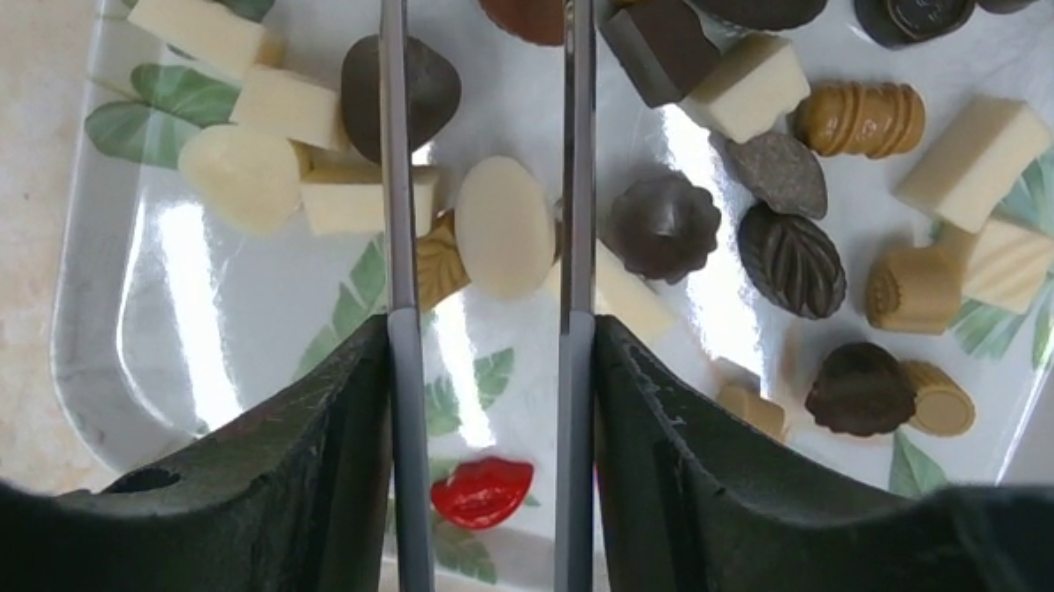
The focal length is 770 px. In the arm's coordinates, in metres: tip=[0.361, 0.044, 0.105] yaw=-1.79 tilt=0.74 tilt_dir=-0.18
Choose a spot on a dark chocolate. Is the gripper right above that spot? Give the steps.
Dark chocolate: pixel (664, 52)
Where the gripper would land: (508, 273)
Offset right in the image ≈ 0.039 m
Offset up in the image ≈ 0.059 m
Image right, in the arm's axes = (cos(yaw), sin(yaw)) = (cos(-1.79), sin(-1.79)) = (-0.217, -0.976)
Image up, in the arm's axes = (-sin(yaw), cos(yaw)) = (0.976, -0.217)
Move = offset right * image right + offset up * image up = 0.039 * (-0.217, -0.976) + 0.059 * (0.976, -0.217) = (0.049, -0.051) m
Goal = tip + move = (0.361, 0.044) + (0.049, -0.051) = (0.410, -0.007) m
Length of the move = sqrt(0.049^2 + (-0.051)^2) = 0.071 m
Lined up (within 0.02 m)? 0.071 >= 0.02, so no
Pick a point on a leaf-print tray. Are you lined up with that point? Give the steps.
Leaf-print tray: pixel (206, 313)
Where the gripper would land: (508, 273)
Offset right in the image ≈ -0.093 m
Offset up in the image ≈ -0.018 m
Image right, in the arm's axes = (cos(yaw), sin(yaw)) = (cos(-1.79), sin(-1.79)) = (-0.217, -0.976)
Image up, in the arm's axes = (-sin(yaw), cos(yaw)) = (0.976, -0.217)
Move = offset right * image right + offset up * image up = -0.093 * (-0.217, -0.976) + (-0.018) * (0.976, -0.217) = (0.003, 0.095) m
Goal = tip + move = (0.361, 0.044) + (0.003, 0.095) = (0.364, 0.139) m
Length of the move = sqrt(0.003^2 + 0.095^2) = 0.095 m
Lined up (within 0.02 m)? 0.095 >= 0.02, so no
